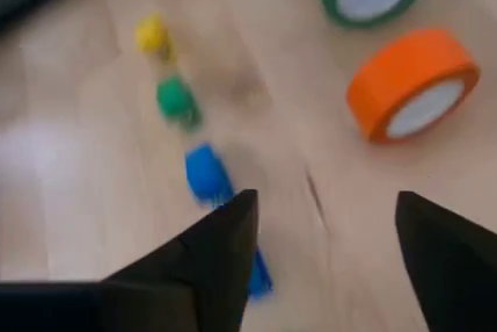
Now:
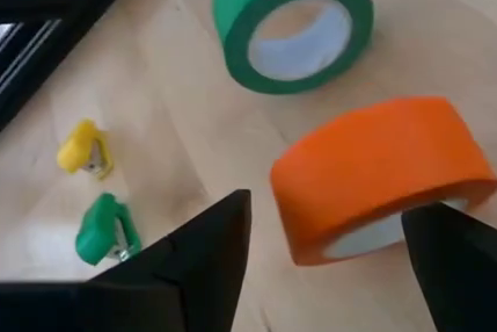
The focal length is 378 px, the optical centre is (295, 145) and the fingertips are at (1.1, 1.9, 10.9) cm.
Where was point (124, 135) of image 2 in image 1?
[189, 32]
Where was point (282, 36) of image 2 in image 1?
out of view
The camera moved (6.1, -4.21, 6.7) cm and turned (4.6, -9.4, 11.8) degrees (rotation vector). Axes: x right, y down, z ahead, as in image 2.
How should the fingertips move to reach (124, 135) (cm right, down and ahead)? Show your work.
Match in image 1: (189, 32)
Lens distortion: small
Without the rotation = (189, 32) rotated by (-4.6, 9.4, -11.8) degrees = (238, 84)
Disparity in x = 238 - 124 = 114 px
Pixels from centre = 238 - 295 = -57 px
Depth = (focal length * move right - pixels from centre * move ahead) / disparity = (378 * 6.1 - (-57) * 6.7) / 114 = (2305.8 - (-381.9)) / 114 = 2687.7 / 114 = 23.6 cm
Right of the camera = (x - centre x) * depth / focal length = (124 - 295) * 23.6 / 378 = -10.7 cm
Down from the camera = (y - centre y) * depth / focal length = (135 - 145) * 23.6 / 378 = -0.6 cm
Offset = (right, down, depth) - fingertips = (-10.7, -0.6, 23.6) - (1.1, 1.9, 10.9) = (-11.8, -2.5, 12.7) cm
Is that point where the fingertips would close? no
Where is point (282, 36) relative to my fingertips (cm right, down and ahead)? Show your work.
Match in image 1: out of view, so can't triangulate
Estimated depth ~ 18.3 cm
Right of the camera = (x - centre x) * depth / focal length = (282 - 295) * 18.3 / 378 = -0.6 cm
Down from the camera = (y - centre y) * depth / focal length = (36 - 145) * 18.3 / 378 = -5.3 cm
Offset = (right, down, depth) - fingertips = (-0.6, -5.3, 18.3) - (1.1, 1.9, 10.9) = (-1.7, -7.2, 7.4) cm
Is that point where the fingertips would close? no
